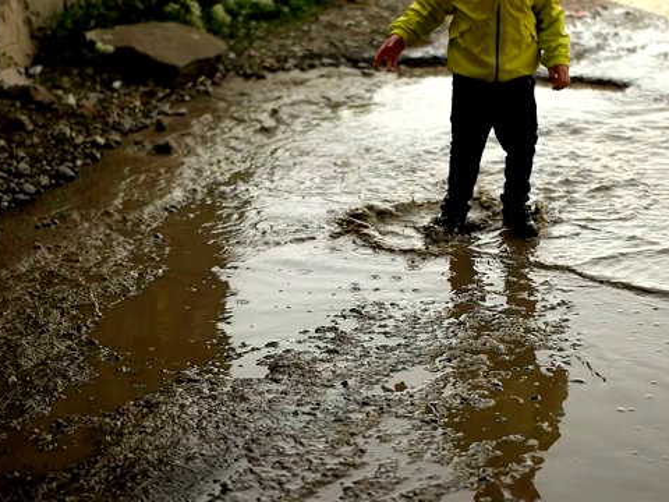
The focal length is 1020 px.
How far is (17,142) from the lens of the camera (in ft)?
18.2

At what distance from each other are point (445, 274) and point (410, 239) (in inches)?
15.6

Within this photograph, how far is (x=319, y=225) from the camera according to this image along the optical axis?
460 cm

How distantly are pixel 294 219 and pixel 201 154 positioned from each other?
3.62 ft

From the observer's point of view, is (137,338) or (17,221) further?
(17,221)

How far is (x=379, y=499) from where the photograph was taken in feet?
9.06

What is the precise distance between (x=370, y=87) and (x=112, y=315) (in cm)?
307

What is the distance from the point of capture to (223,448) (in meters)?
3.03

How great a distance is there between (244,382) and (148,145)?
263 centimetres

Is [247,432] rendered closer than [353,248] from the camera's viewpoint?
Yes

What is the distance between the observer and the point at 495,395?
324 centimetres

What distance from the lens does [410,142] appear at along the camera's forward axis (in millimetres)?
5524

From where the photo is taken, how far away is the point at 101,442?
10.2 feet

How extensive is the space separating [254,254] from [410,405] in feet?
4.59

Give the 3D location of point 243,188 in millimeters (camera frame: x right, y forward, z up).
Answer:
(-452, 5100, 308)

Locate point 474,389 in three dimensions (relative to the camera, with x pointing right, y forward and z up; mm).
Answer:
(448, 3264, -444)

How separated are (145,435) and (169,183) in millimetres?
2297

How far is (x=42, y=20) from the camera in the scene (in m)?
6.70

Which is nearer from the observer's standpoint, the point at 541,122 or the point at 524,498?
the point at 524,498

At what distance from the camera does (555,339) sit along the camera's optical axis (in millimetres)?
3540

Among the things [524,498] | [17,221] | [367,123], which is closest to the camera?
[524,498]

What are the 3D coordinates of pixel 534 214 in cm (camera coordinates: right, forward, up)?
(88, 450, 16)

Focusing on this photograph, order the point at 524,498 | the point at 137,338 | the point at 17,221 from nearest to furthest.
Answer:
the point at 524,498
the point at 137,338
the point at 17,221
